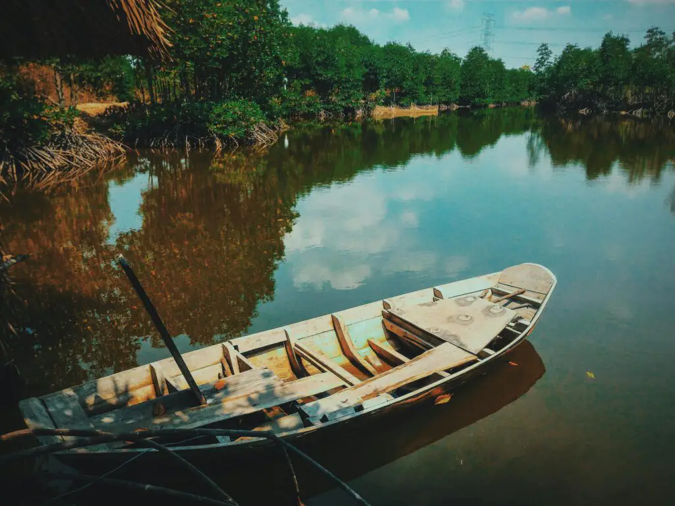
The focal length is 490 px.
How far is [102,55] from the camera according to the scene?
7473 millimetres

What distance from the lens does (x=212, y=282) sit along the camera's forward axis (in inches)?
368

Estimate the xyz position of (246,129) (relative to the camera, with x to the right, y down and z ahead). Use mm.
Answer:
(-4866, -6635, 26234)

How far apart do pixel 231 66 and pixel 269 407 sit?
25065 millimetres

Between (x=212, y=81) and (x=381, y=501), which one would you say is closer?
(x=381, y=501)

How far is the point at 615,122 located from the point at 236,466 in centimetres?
4685

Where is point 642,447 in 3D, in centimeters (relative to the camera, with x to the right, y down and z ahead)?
(341, 218, 546)

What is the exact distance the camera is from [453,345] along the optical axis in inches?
253

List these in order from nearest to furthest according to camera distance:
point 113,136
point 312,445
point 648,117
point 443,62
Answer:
1. point 312,445
2. point 113,136
3. point 648,117
4. point 443,62

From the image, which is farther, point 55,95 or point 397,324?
point 55,95

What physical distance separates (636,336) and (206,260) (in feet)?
26.4

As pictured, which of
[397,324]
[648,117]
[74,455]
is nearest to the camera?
[74,455]

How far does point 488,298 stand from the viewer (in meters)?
8.15

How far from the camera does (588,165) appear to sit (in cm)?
2186

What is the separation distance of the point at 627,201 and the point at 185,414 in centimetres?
1551

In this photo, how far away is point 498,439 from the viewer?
5.65 meters

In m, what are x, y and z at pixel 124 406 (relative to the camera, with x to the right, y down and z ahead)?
(-2.31, 1.67, 5.31)

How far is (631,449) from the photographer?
5.45 metres

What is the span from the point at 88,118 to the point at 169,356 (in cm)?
2408

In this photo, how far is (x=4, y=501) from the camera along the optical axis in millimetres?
3936

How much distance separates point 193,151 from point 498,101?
62.7m

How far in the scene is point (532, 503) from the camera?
479cm

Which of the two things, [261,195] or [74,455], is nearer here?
[74,455]
